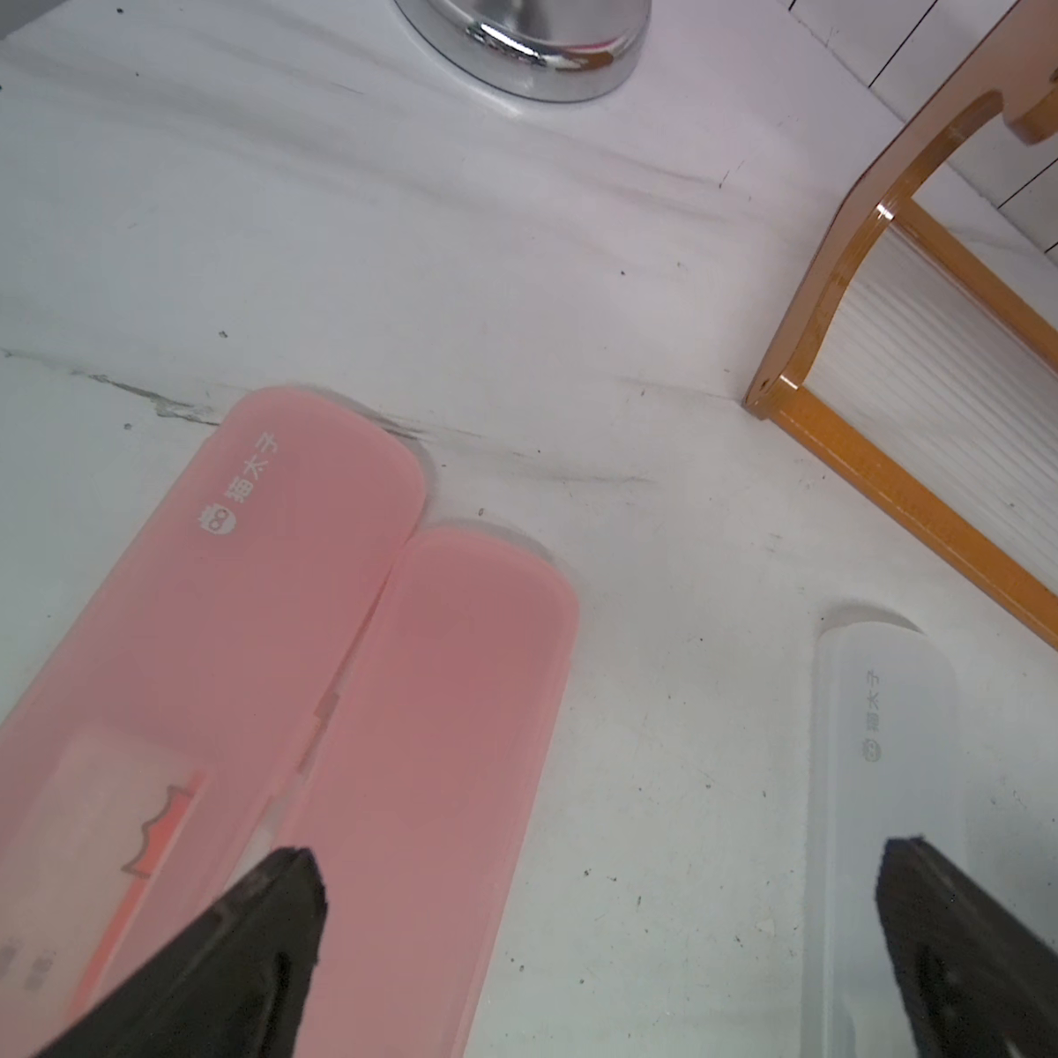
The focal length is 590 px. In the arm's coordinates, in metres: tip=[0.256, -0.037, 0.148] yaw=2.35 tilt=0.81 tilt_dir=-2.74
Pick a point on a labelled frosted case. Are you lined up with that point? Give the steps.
Labelled frosted case: at (885, 692)
Spot straight below the gripper: (451, 779)
Offset right in the picture ~ 0.210 m
Offset up in the picture ~ 0.029 m
Picture right, in the arm's axes = (cos(yaw), sin(yaw)) = (cos(2.35), sin(2.35)) = (-0.703, 0.711)
Picture up, in the arm's axes = (-sin(yaw), cos(yaw)) = (-0.711, -0.703)
Move = offset right * picture right + offset up * picture up = 0.210 * (-0.703, 0.711) + 0.029 * (-0.711, -0.703) = (-0.168, 0.129) m
Goal = tip + move = (0.256, -0.037) + (-0.168, 0.129) = (0.088, 0.092) m
Length of the move = sqrt((-0.168)**2 + 0.129**2) = 0.212 m
Lined up (within 0.02 m)? 0.212 >= 0.02, so no
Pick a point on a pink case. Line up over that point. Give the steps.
Pink case: at (80, 846)
Spot straight below the gripper: (451, 779)
Offset right in the picture ~ -0.105 m
Offset up in the picture ~ -0.013 m
Picture right, in the arm's axes = (cos(yaw), sin(yaw)) = (cos(2.35), sin(2.35)) = (-0.703, 0.711)
Picture up, in the arm's axes = (-sin(yaw), cos(yaw)) = (-0.711, -0.703)
Move = offset right * picture right + offset up * picture up = -0.105 * (-0.703, 0.711) + (-0.013) * (-0.711, -0.703) = (0.083, -0.066) m
Goal = tip + move = (0.256, -0.037) + (0.083, -0.066) = (0.339, -0.103) m
Length of the move = sqrt(0.083**2 + (-0.066)**2) = 0.106 m
Lined up already (within 0.02 m)? 0.106 >= 0.02, so no
